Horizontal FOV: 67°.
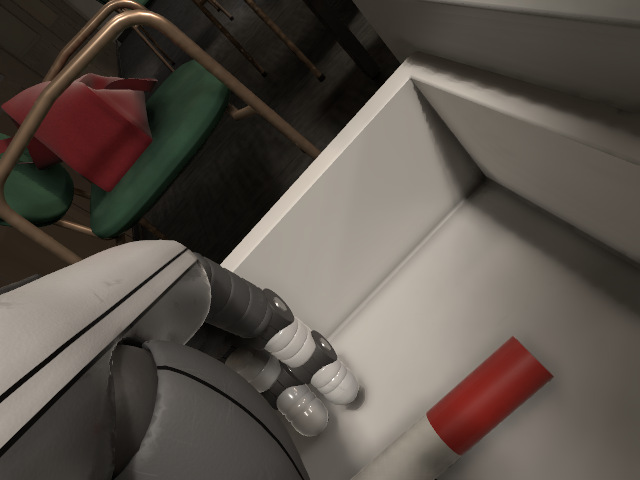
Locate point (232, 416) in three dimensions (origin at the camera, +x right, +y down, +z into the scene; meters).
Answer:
(-0.015, 0.031, 0.084)

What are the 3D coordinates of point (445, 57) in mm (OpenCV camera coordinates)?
(47, -69, 181)

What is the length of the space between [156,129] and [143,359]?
0.99m

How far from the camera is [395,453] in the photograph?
16.8cm

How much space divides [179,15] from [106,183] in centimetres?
431.4

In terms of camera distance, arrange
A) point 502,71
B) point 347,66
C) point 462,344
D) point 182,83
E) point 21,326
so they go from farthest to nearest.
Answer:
point 347,66 → point 182,83 → point 462,344 → point 502,71 → point 21,326

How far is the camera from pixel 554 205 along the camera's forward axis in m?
0.18

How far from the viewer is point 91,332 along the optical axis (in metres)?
0.08

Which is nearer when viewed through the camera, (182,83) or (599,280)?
(599,280)

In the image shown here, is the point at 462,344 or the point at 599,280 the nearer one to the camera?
the point at 599,280

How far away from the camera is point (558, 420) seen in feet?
0.51

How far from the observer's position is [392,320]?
0.22m

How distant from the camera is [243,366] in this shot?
0.18 metres

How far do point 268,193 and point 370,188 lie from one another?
1352 millimetres

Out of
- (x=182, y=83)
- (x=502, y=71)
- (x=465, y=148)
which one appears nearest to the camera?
(x=502, y=71)

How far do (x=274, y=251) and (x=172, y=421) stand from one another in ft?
0.43

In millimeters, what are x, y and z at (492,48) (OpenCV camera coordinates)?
(52, -58, 146)

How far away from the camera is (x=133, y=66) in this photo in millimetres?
4911

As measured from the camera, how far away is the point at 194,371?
0.08m

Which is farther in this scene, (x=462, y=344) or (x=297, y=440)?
(x=297, y=440)

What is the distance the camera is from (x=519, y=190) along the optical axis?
0.20 m

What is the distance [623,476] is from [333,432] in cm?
11.1

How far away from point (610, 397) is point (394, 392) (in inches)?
3.17
